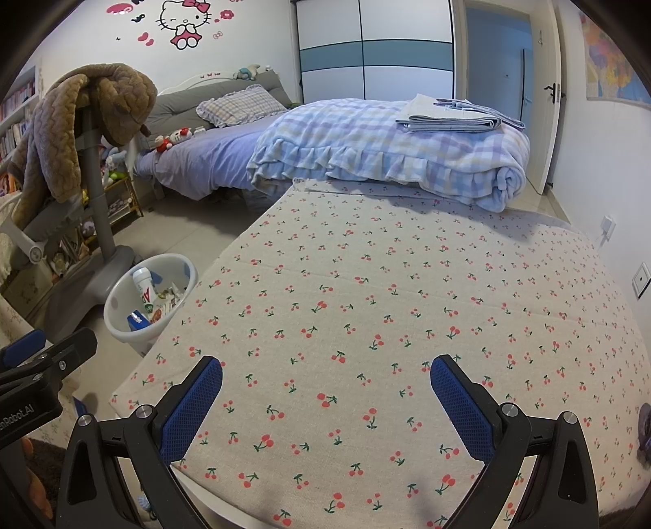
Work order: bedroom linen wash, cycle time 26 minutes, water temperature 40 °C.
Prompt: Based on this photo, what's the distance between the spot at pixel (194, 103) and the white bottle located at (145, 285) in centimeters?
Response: 173.2 cm

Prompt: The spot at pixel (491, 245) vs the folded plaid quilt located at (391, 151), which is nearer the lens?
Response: The spot at pixel (491, 245)

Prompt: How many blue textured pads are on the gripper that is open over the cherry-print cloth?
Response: Two pads

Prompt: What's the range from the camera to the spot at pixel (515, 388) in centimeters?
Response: 18.3 cm

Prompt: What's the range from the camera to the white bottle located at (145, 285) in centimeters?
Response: 35.7 cm

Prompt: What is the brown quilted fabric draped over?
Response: The brown quilted fabric is draped over the grey chair on the left.

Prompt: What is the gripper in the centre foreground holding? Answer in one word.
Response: Nothing

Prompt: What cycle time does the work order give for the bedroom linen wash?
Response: The work order gives a cycle time of 26 minutes.

